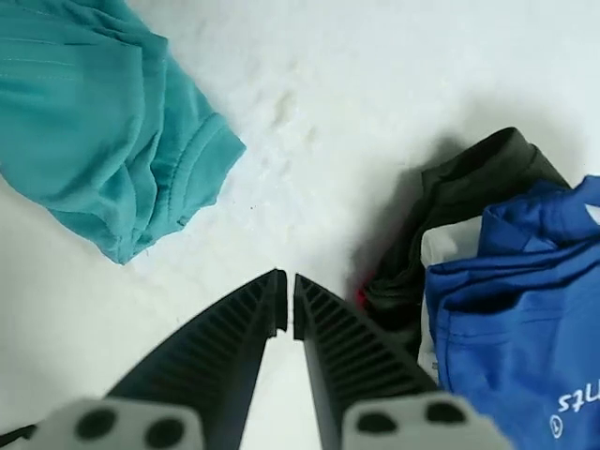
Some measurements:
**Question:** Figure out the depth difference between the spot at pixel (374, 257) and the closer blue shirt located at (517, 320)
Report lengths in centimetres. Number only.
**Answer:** 7.8

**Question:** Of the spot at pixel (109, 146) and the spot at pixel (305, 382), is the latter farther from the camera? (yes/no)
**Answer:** yes

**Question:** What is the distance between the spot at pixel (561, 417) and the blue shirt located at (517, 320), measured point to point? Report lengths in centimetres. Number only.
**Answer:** 8.8

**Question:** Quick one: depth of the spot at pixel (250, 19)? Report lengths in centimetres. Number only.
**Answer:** 23.1

